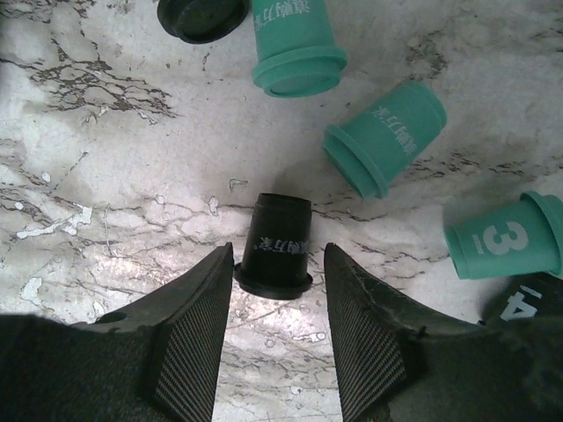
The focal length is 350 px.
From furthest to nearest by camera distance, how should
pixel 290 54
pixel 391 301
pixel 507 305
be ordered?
pixel 507 305 → pixel 290 54 → pixel 391 301

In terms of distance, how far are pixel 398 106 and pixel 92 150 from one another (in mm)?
141

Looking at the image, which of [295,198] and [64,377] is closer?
[64,377]

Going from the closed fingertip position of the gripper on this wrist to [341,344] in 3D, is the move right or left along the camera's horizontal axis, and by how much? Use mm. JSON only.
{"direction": "right", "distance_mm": 23}

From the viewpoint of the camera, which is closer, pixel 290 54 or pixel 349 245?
pixel 290 54

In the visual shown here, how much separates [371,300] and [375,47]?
11.0 cm

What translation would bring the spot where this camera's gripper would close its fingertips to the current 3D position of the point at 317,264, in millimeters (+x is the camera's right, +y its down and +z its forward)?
(23, 8, 27)

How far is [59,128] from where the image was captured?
0.16 meters

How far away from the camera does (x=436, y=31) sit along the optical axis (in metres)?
0.14

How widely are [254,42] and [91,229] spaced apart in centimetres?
12.4

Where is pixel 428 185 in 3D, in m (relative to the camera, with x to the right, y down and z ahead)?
(0.068, -0.013, 0.160)

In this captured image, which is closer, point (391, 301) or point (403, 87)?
point (391, 301)

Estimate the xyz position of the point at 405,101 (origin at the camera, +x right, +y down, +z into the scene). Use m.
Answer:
(0.046, -0.042, 0.129)

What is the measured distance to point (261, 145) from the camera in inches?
6.31

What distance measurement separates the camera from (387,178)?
0.13 meters

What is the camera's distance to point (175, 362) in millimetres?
68

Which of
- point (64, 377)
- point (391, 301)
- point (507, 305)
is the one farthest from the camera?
point (507, 305)

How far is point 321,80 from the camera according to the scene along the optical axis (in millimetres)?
131

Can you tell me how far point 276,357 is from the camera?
0.20 m

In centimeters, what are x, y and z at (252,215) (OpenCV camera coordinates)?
(-1.4, 0.1, 15.4)

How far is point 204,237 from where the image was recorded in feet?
0.58

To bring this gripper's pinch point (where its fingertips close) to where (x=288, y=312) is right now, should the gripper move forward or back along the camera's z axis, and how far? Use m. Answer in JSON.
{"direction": "forward", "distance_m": 0.037}

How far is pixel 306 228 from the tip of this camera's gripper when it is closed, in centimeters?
1.9

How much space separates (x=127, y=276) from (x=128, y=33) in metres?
0.12

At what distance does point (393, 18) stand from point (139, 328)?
14.7 cm

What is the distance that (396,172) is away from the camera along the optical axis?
133 mm

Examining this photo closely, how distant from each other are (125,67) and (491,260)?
179 mm
